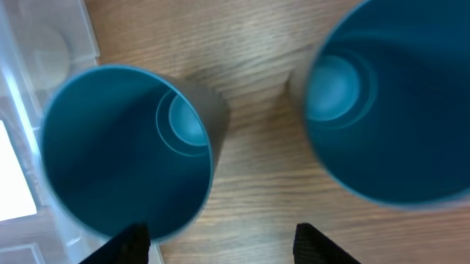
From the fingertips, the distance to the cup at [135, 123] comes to 154 mm.
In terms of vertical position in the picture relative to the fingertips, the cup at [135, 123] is further up.
